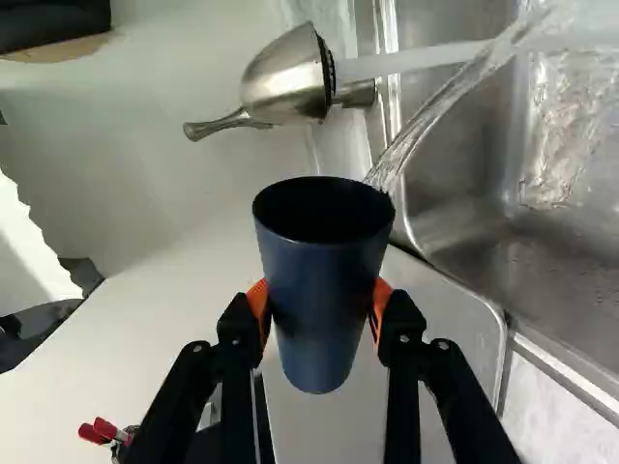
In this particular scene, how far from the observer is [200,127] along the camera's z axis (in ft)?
0.949

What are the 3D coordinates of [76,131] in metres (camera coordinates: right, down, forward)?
(-0.361, -0.165, 0.336)

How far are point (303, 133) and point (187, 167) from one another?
0.709ft

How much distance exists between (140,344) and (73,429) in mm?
272

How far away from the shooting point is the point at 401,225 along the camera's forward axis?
401mm

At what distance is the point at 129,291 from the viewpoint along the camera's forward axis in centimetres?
43.6

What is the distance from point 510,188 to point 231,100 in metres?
0.487

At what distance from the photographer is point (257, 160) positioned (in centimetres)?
43.2

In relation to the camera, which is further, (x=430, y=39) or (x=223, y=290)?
(x=223, y=290)

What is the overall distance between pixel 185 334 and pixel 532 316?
59.3cm

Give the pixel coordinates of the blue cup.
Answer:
(324,289)

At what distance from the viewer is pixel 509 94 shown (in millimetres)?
336

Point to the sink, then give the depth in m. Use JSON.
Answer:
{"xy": [464, 174], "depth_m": 0.380}

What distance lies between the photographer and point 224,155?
41.1 cm

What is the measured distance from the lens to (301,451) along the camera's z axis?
35.9cm

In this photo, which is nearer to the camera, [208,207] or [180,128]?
[180,128]

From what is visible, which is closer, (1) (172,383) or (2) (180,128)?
(1) (172,383)

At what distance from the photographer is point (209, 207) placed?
1.418 feet

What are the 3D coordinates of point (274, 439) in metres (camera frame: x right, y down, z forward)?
(-0.073, 0.329, 0.382)
